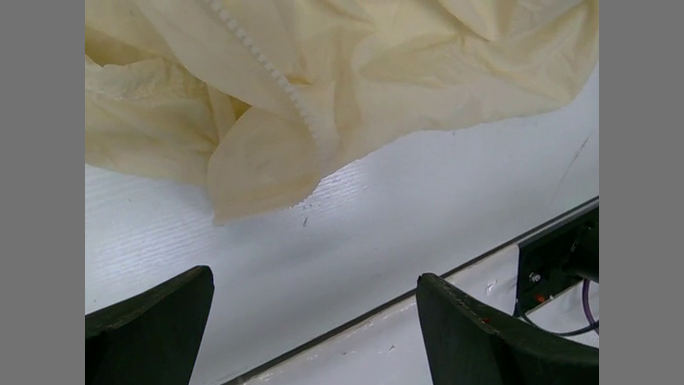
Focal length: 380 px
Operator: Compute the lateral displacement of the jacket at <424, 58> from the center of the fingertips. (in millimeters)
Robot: 75 mm to the right
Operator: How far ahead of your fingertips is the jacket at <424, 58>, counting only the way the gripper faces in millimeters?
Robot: 192 mm
